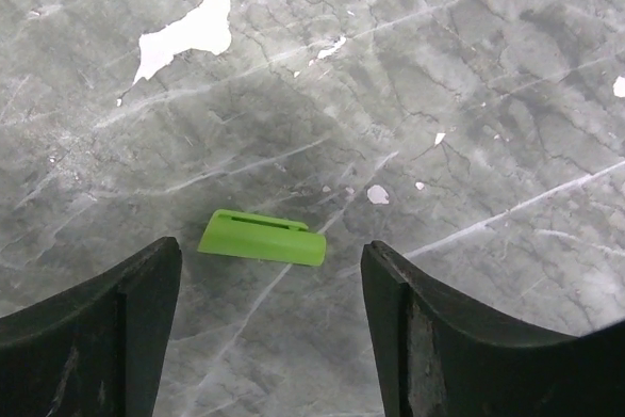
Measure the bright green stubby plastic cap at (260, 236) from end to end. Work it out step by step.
Actual span ~ 4.1 cm
Edges: (204, 229), (326, 245)
Apparent span = sqrt((326 - 204)**2 + (245 - 229)**2) = 123 px
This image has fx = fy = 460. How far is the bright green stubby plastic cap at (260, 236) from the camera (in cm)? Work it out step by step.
Distance from the camera = focal length * actual span / apparent span = 460 * 4.1 / 123 = 15.3 cm
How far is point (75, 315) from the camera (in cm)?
8.7
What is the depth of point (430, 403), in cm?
8.0
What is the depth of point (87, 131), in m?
0.148
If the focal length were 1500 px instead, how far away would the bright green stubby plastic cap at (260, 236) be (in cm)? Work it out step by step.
Distance from the camera = focal length * actual span / apparent span = 1500 * 4.1 / 123 = 50.0 cm
